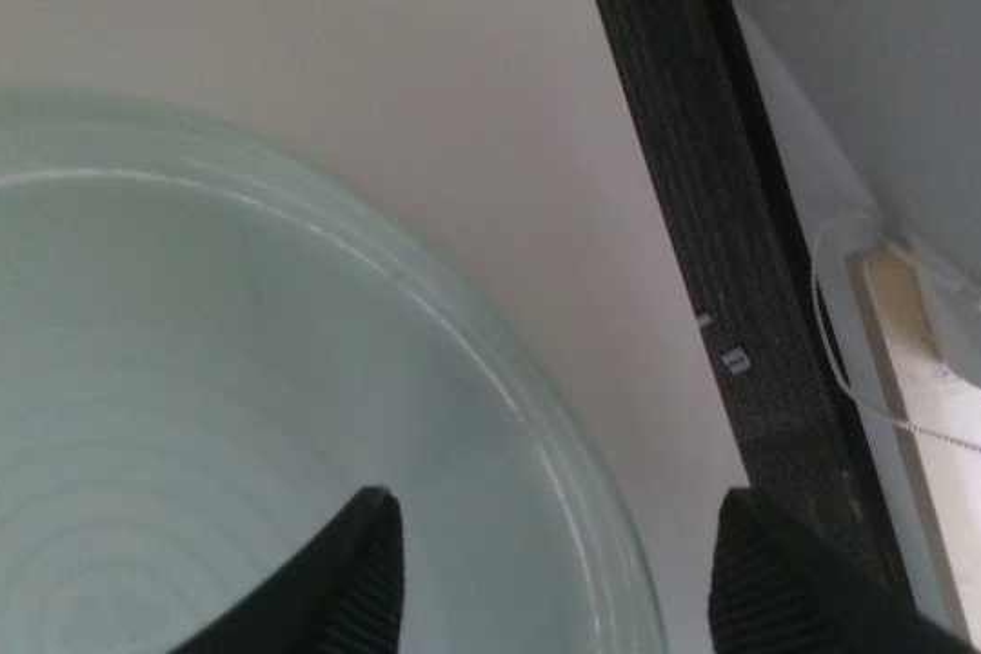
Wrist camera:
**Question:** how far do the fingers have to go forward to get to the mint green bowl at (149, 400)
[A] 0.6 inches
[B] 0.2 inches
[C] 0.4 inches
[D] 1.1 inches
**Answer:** [D] 1.1 inches

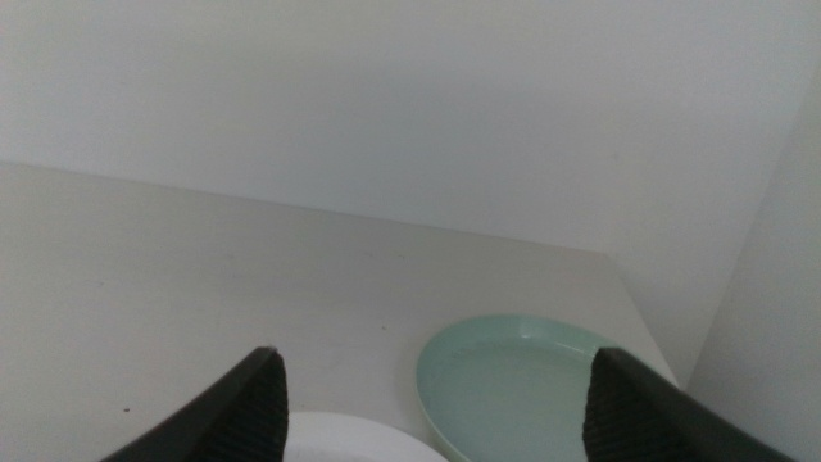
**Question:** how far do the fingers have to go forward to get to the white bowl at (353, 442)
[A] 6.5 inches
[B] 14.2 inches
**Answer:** [A] 6.5 inches

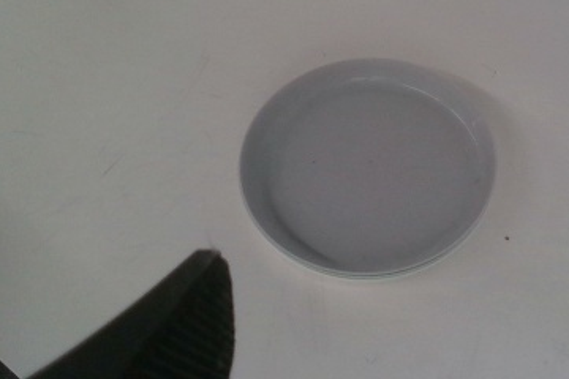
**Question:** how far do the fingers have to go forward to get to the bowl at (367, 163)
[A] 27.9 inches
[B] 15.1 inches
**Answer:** [B] 15.1 inches

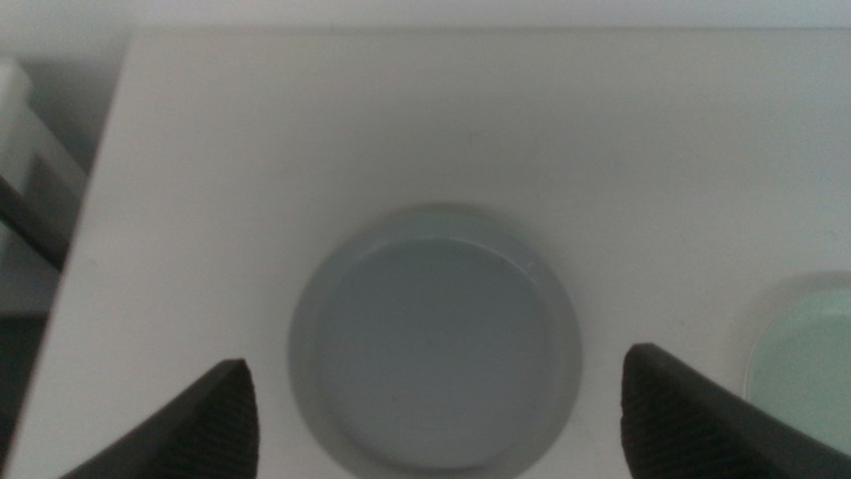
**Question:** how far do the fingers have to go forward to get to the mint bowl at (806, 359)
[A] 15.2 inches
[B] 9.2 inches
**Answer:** [B] 9.2 inches

